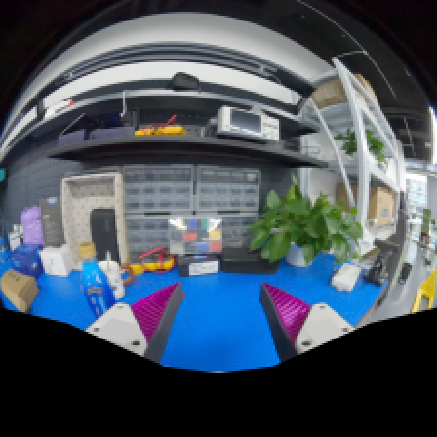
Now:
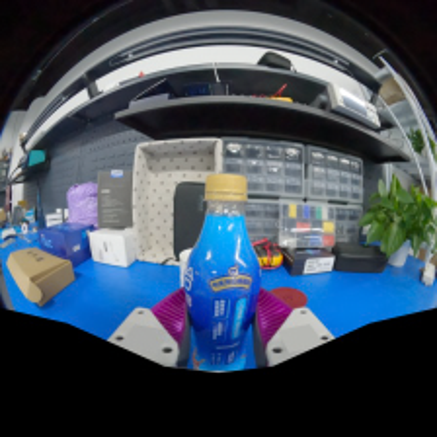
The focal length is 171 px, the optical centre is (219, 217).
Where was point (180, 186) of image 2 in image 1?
[92, 213]
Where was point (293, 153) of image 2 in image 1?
[183, 173]
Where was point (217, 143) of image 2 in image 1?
[114, 177]
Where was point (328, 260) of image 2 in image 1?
[213, 264]
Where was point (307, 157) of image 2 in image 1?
[196, 175]
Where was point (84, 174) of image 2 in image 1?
[30, 193]
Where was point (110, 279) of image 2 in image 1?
[58, 287]
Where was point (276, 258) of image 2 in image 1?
[167, 263]
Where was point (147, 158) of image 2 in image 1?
[71, 188]
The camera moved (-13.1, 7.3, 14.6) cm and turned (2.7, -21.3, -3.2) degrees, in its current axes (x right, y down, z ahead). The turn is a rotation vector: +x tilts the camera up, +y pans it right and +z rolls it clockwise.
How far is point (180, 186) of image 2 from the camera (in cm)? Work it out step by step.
Same point in image 1: (92, 213)
Lens distortion: too large to triangulate
Depth by eye: about 43.6 cm
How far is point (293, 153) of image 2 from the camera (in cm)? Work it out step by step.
Same point in image 1: (183, 173)
Lens distortion: too large to triangulate
Depth by eye: about 48.9 cm
